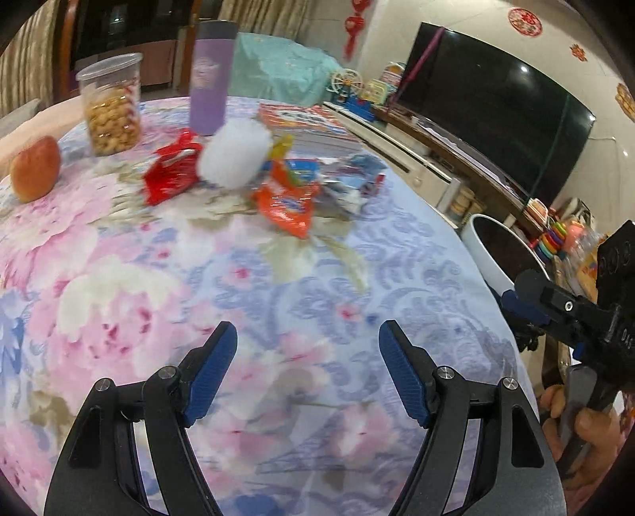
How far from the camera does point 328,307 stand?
17.3 centimetres

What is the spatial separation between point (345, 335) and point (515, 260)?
406mm

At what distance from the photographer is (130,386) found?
0.206 feet

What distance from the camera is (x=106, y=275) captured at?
0.141m

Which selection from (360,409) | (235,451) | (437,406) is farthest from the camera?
(360,409)

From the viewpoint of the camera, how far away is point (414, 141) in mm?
1207

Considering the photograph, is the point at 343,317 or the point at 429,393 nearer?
the point at 429,393

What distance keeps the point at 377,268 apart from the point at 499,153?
135.1 centimetres

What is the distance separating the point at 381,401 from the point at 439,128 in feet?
5.093

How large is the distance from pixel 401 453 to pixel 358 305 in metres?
0.114

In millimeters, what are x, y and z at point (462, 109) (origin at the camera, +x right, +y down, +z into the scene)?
(899, -869, 990)

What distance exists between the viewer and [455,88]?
0.952m

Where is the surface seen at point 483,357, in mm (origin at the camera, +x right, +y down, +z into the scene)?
(163, 89, 168)

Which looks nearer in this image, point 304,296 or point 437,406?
point 437,406

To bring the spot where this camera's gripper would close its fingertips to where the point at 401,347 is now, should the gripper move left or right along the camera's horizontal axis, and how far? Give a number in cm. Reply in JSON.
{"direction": "right", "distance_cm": 3.9}

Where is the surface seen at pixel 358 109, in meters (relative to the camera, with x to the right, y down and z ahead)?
(0.373, -1.074, 1.474)

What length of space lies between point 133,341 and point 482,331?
29.2 centimetres

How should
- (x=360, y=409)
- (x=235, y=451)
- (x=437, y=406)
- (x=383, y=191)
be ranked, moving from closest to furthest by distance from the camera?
(x=437, y=406), (x=235, y=451), (x=360, y=409), (x=383, y=191)

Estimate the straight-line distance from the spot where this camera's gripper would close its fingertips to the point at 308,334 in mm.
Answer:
29

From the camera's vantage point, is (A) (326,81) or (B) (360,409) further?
(A) (326,81)

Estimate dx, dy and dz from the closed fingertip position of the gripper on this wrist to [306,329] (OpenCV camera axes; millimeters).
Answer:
(1, 10, 27)

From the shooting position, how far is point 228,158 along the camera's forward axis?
0.604 feet

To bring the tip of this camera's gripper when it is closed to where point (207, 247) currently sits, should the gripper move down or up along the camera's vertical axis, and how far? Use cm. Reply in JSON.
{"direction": "up", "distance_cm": 4.6}

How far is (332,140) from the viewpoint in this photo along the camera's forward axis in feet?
1.176

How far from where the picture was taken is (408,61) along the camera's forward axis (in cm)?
107.8

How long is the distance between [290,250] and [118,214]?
16.9 cm

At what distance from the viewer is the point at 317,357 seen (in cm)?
14.6
